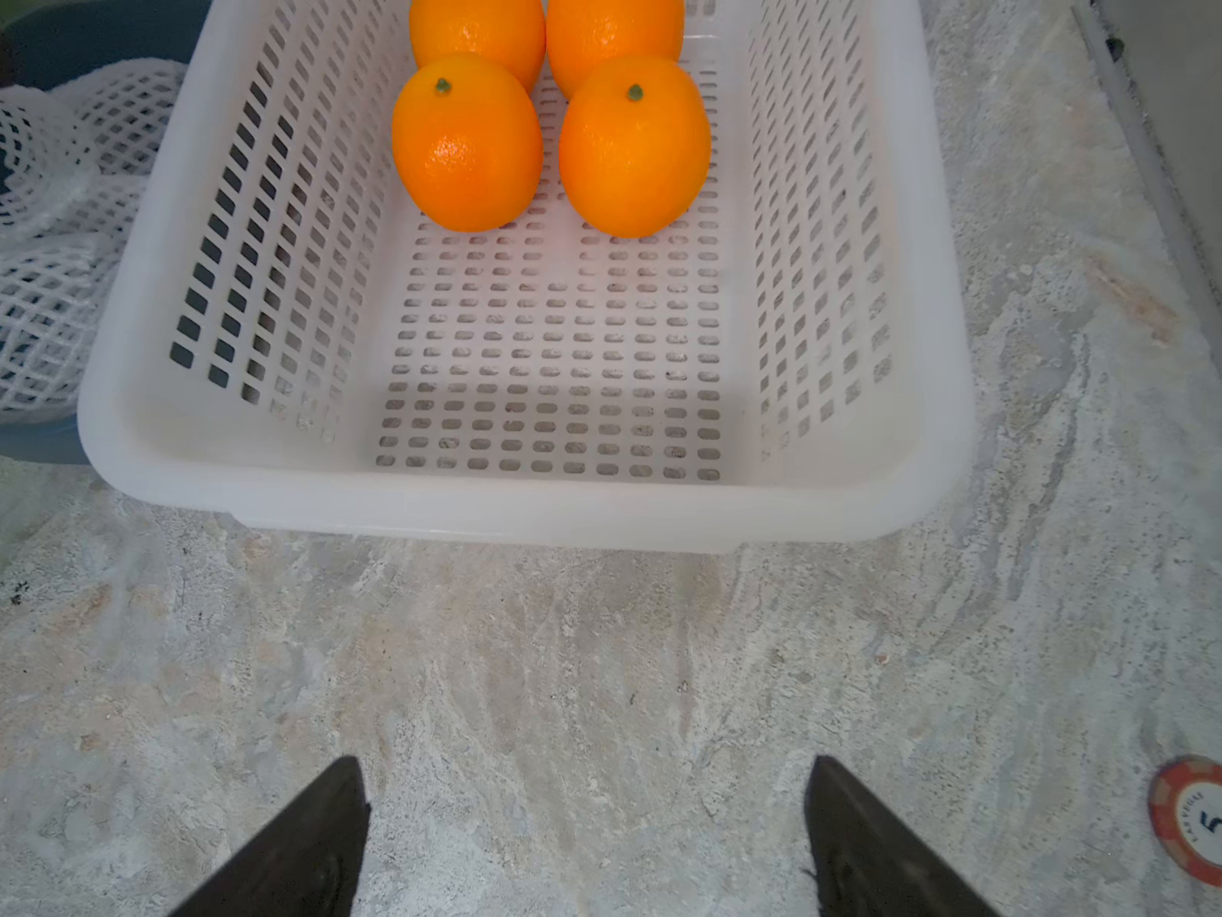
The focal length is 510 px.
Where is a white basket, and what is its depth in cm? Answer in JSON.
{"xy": [709, 387], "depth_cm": 25.6}
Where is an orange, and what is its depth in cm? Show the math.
Position in the image: (638, 128)
Edge pixels: (558, 147), (711, 147)
Span in pixels = 711 - 558 = 153 px
Real span ≈ 7.3 cm
Depth = focal length * real span / span in pixels = 510 * 7.3 / 153 = 24.3 cm
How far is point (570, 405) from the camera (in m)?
0.259
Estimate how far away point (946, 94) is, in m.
0.299
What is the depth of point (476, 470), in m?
0.254
